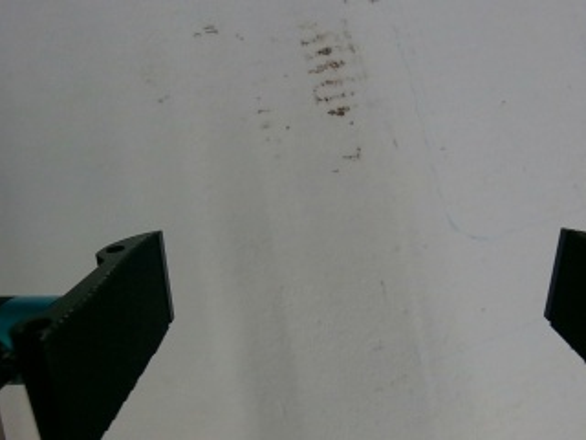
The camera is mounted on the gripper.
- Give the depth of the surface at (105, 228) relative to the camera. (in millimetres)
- Around 250 millimetres
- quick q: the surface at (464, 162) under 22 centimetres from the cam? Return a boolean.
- False
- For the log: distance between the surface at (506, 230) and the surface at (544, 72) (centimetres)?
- Around 14.3 centimetres
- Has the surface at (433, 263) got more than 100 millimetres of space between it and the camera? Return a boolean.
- True
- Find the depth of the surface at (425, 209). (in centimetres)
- Around 29.1 centimetres
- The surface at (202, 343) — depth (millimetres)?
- Around 254 millimetres
